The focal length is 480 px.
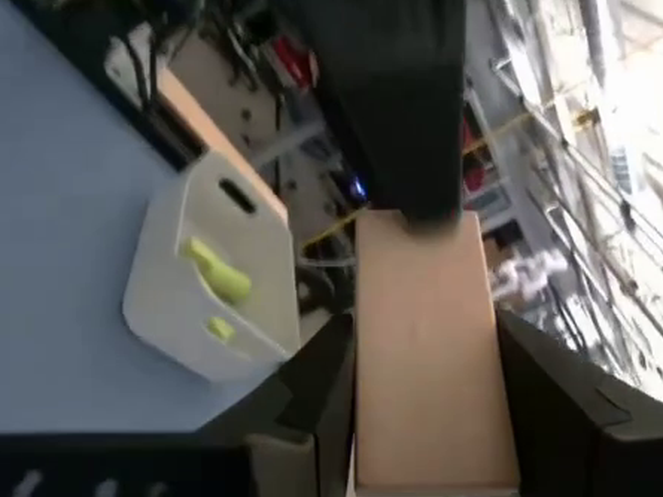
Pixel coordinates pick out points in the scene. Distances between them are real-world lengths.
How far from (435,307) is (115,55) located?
51.8cm

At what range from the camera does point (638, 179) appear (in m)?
4.21

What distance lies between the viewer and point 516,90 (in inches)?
174.82

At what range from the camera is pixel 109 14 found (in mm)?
466

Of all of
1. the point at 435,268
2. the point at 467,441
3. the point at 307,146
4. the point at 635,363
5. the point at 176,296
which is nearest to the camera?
the point at 467,441

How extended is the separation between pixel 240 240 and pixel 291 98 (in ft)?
9.59

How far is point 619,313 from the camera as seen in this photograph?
175.37 inches

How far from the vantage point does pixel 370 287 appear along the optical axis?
102 mm

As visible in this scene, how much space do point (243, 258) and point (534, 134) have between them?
4.56 metres

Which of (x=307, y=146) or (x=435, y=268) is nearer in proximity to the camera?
(x=435, y=268)

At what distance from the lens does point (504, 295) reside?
11.133ft

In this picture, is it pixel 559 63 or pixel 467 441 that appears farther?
pixel 559 63

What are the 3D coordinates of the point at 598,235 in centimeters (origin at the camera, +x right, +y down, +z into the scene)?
(260.6, -12.3, 448.8)

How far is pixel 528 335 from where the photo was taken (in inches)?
3.45

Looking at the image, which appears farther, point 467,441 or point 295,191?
point 295,191

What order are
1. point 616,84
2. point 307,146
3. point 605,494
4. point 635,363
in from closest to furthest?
point 605,494, point 307,146, point 616,84, point 635,363

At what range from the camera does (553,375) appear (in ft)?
0.23

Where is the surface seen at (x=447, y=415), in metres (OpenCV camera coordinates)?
(0.021, 0.030, 0.086)

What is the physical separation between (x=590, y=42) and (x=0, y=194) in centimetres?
460.4

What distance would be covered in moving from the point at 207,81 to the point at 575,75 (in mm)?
3190

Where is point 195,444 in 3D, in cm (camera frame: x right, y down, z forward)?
(-1.0, 1.4, 3.5)

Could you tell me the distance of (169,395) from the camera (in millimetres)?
391

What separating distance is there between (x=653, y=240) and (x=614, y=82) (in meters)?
1.49
